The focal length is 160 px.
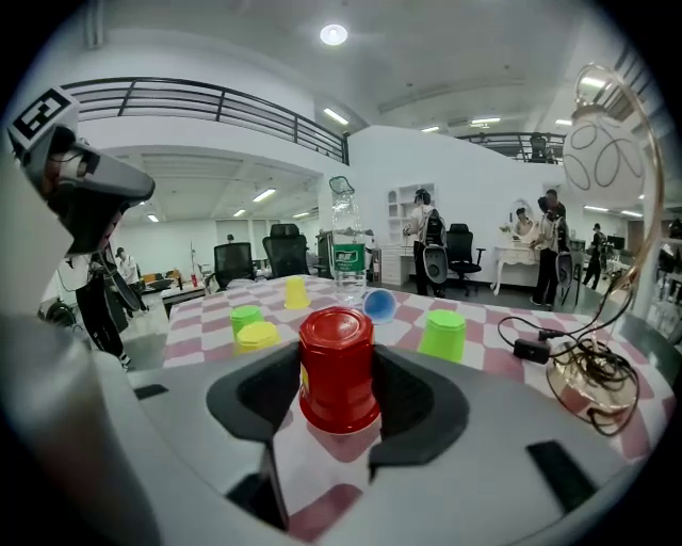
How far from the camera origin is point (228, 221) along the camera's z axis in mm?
5621

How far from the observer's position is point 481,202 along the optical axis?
2.112m

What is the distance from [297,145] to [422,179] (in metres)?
2.460

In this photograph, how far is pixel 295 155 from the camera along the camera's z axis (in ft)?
8.532

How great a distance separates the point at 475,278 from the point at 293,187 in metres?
5.078

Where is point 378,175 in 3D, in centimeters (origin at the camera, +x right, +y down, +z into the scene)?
(91.3, -205.3, 321.4)

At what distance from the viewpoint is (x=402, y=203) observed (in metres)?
2.900

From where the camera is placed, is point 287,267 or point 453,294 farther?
point 453,294

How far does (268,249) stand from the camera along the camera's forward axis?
68.79 inches

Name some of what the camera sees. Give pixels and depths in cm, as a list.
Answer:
- red cup (339,371): 7.2 cm

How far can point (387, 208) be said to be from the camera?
3.135 meters

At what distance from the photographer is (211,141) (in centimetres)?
155.8

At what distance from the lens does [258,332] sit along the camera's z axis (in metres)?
0.170

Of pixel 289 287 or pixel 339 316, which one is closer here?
pixel 339 316

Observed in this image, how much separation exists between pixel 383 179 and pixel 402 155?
0.654 meters

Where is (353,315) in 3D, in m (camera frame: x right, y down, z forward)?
(0.008, 0.025, 0.084)

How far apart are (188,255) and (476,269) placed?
8202 millimetres

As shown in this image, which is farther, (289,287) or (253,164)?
(253,164)
